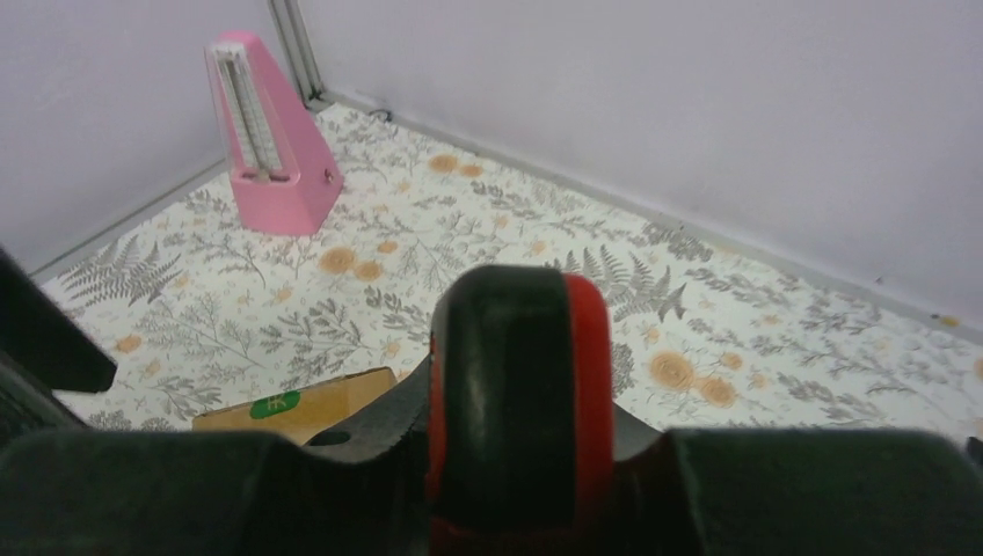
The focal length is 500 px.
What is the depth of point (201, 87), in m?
0.682
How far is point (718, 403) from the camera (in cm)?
42.8
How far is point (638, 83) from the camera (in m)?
0.523
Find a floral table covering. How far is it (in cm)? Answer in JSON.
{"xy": [233, 313], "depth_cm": 49.9}
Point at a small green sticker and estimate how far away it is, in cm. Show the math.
Location: (281, 402)
Edges: (249, 413), (300, 396)
Size in the image = √((300 − 249)² + (413 − 396)²) = 54 px
True size ≈ 2.4 cm
Depth = focal length × true size ÷ size in the image = 500 × 2.4 ÷ 54 = 22.2 cm
